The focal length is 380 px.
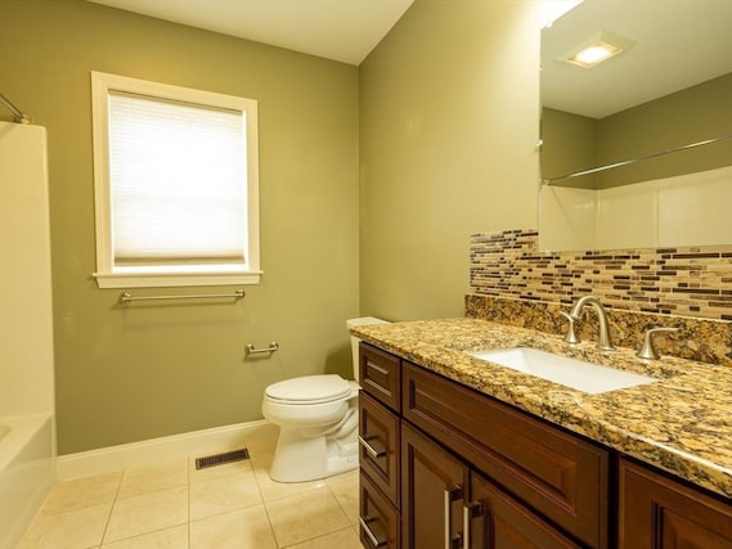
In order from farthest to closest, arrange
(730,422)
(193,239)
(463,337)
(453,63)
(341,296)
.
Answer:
(341,296) → (193,239) → (453,63) → (463,337) → (730,422)

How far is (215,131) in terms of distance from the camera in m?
2.22

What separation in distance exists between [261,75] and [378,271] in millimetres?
1423

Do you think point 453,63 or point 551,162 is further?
point 453,63

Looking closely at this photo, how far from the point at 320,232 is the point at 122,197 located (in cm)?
114

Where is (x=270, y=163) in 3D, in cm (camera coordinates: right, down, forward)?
(-60, -70, 236)

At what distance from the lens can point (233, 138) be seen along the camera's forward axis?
7.45 feet

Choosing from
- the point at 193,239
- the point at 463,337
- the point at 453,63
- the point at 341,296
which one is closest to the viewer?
the point at 463,337

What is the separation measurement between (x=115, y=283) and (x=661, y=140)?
2396 millimetres

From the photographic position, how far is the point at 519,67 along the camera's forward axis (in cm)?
139

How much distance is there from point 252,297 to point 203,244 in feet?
1.40

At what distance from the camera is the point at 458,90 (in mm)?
1672

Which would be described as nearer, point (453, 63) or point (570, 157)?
point (570, 157)

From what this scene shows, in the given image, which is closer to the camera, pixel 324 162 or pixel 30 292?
pixel 30 292

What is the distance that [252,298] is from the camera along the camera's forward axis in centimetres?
233

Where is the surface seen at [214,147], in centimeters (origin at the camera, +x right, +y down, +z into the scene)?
(-91, -76, 223)

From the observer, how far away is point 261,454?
2.18 m

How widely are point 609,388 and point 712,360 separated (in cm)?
23

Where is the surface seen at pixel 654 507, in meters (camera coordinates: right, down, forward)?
(0.38, 0.31, 0.50)

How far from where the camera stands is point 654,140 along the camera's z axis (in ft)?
3.42

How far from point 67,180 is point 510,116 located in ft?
7.01

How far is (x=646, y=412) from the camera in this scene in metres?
0.59

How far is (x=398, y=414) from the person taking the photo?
3.65 ft
